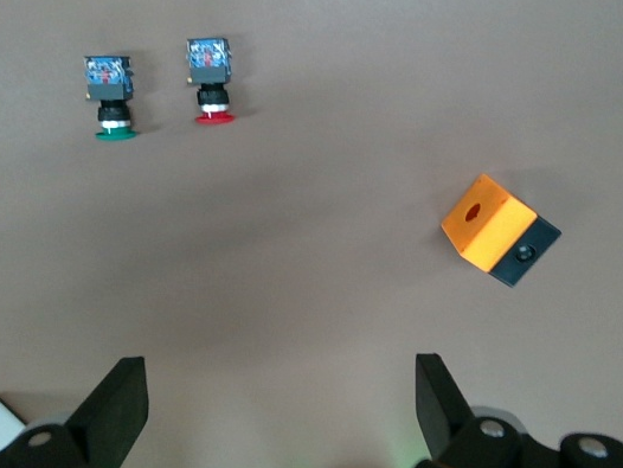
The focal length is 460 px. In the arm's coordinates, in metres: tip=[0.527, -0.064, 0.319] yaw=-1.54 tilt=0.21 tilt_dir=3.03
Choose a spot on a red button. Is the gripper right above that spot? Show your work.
Red button: pixel (211, 83)
Going straight down, the gripper lands at: (307, 151)
Offset right in the picture ≈ -0.087 m
Offset up in the picture ≈ 0.072 m
Picture right, in the arm's axes = (cos(yaw), sin(yaw)) = (cos(-1.54), sin(-1.54)) = (0.031, -1.000)
Picture up, in the arm's axes = (-sin(yaw), cos(yaw)) = (1.000, 0.031)
Move = offset right * picture right + offset up * picture up = -0.087 * (0.031, -1.000) + 0.072 * (1.000, 0.031) = (0.069, 0.089) m
Target = tip + move = (0.527, -0.064) + (0.069, 0.089) = (0.596, 0.025) m
Distance to move = sqrt(0.069^2 + 0.089^2) = 0.113 m
Lined up (within 0.02 m)? 0.113 >= 0.02, so no
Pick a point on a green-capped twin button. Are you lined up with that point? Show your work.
Green-capped twin button: pixel (110, 101)
Going straight down, the gripper lands at: (307, 151)
Offset right in the picture ≈ -0.184 m
Offset up in the picture ≈ 0.057 m
Picture right, in the arm's axes = (cos(yaw), sin(yaw)) = (cos(-1.54), sin(-1.54)) = (0.031, -1.000)
Picture up, in the arm's axes = (-sin(yaw), cos(yaw)) = (1.000, 0.031)
Move = offset right * picture right + offset up * picture up = -0.184 * (0.031, -1.000) + 0.057 * (1.000, 0.031) = (0.051, 0.186) m
Target = tip + move = (0.527, -0.064) + (0.051, 0.186) = (0.578, 0.122) m
Distance to move = sqrt(0.051^2 + 0.186^2) = 0.193 m
Lined up (within 0.02 m)? 0.193 >= 0.02, so no
